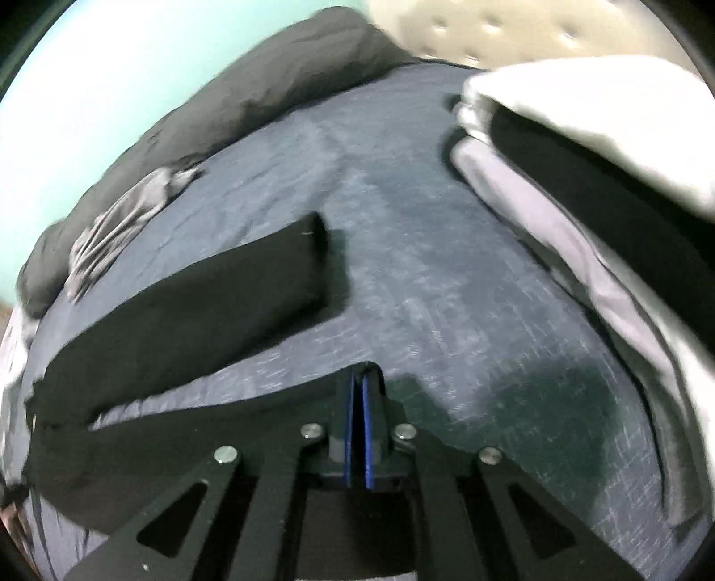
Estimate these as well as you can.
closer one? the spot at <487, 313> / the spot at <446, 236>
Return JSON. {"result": "spot at <487, 313>"}
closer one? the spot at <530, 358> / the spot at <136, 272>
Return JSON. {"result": "spot at <530, 358>"}
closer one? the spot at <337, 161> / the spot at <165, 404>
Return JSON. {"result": "spot at <165, 404>"}
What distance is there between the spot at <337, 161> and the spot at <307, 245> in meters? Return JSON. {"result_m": 0.220}
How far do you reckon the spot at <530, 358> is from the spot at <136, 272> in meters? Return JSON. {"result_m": 0.573}
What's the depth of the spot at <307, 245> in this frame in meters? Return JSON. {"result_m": 0.198}
